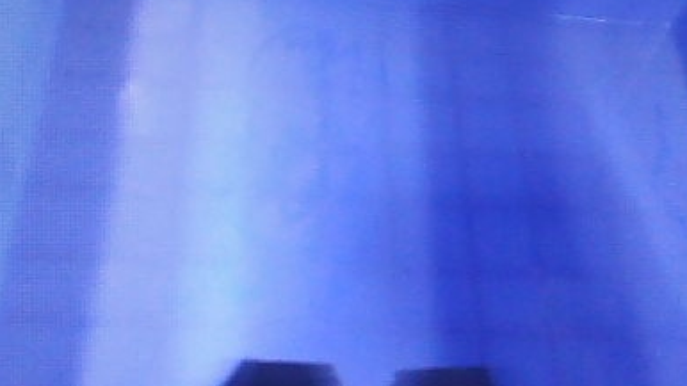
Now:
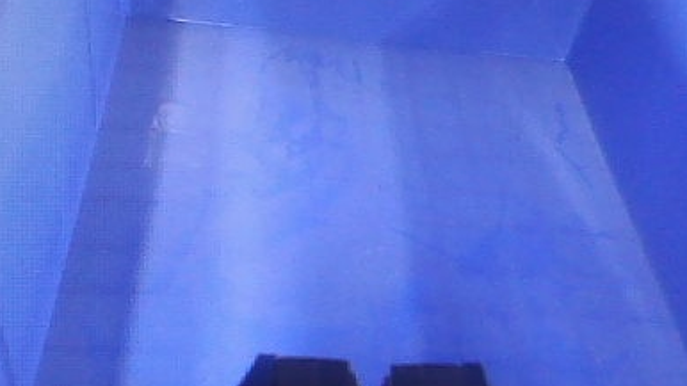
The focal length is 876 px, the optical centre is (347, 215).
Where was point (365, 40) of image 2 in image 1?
[395, 5]
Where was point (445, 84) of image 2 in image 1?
[502, 76]
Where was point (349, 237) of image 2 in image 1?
[362, 357]
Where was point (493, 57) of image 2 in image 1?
[570, 24]
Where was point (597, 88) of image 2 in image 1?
out of view
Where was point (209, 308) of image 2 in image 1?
out of view
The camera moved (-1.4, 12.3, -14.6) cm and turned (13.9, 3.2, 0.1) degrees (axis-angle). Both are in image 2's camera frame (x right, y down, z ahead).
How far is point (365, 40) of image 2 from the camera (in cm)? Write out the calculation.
Same point in image 1: (395, 5)
Lens distortion: small
Without the rotation = (395, 5) rotated by (-13.9, -3.2, -0.1) degrees = (345, 222)
Parallax in y = 222 - 40 = 182 px
Pixels from centre = 222 - 215 = 7 px
Depth = (focal length * move down - pixels from centre * move ahead) / parallax = (876 * 12.3 - 7 * (-14.6)) / 182 = (10774.8 - (-102.2)) / 182 = 10877 / 182 = 59.8 cm
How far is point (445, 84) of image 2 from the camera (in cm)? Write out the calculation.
Same point in image 1: (502, 76)
Lens distortion: small
Without the rotation = (502, 76) rotated by (-13.9, -3.2, -0.1) degrees = (451, 290)
Parallax in y = 290 - 84 = 206 px
Pixels from centre = 290 - 215 = 75 px
Depth = (focal length * move down - pixels from centre * move ahead) / parallax = (876 * 12.3 - 75 * (-14.6)) / 206 = (10774.8 - (-1095)) / 206 = 11869.8 / 206 = 57.6 cm
